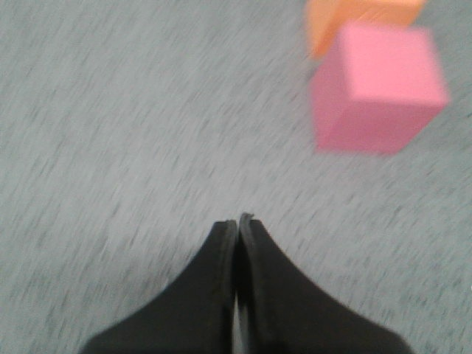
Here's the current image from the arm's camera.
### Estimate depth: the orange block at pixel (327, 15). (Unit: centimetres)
approx. 27.7 cm

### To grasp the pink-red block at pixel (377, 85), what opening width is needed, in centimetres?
approx. 9.4 cm

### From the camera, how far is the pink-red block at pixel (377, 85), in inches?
approx. 8.4 in

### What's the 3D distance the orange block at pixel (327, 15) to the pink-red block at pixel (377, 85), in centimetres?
approx. 9.4 cm

